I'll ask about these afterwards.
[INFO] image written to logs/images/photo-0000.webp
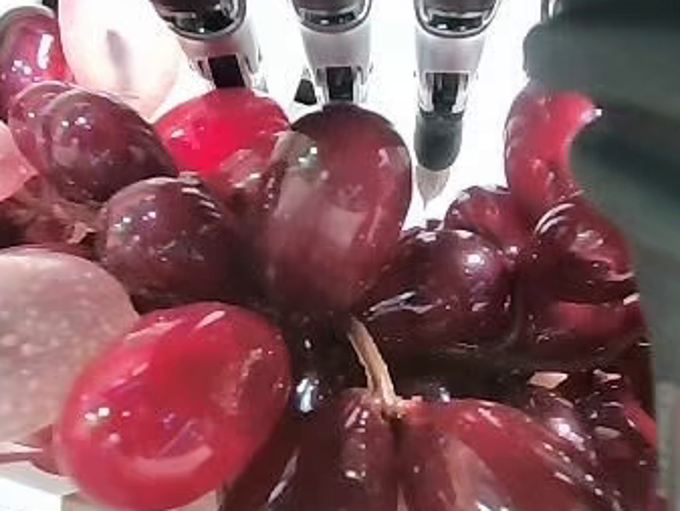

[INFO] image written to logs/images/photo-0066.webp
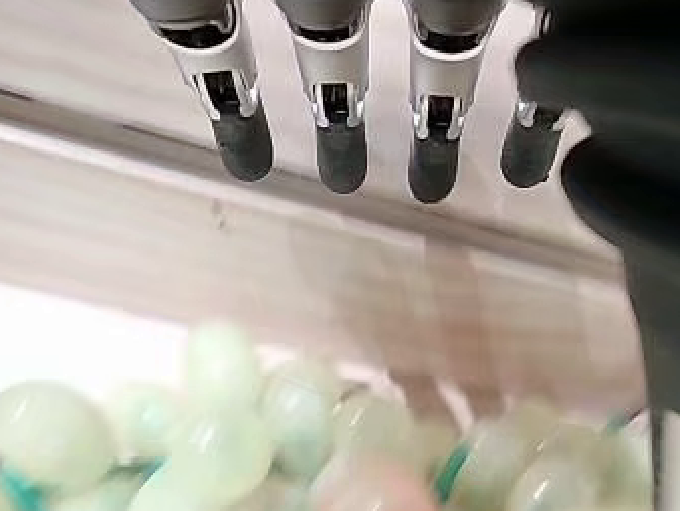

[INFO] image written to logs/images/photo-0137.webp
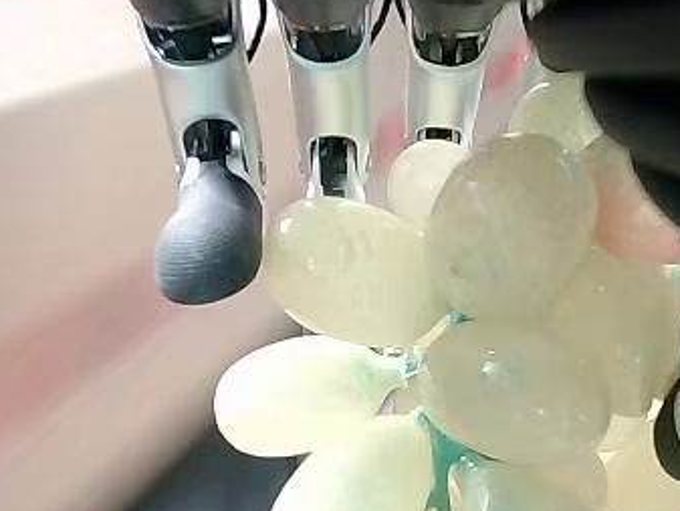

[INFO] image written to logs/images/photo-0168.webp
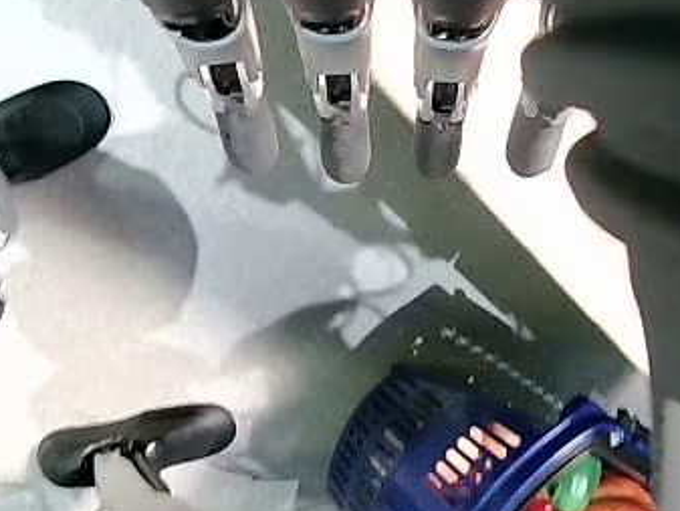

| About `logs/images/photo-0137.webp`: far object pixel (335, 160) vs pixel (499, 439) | Pixel (335, 160). |
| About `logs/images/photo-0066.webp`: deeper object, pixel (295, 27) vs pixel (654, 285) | Pixel (295, 27). |
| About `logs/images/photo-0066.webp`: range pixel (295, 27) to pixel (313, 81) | 1.5 centimeters. |
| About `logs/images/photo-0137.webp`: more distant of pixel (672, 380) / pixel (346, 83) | Pixel (346, 83). |
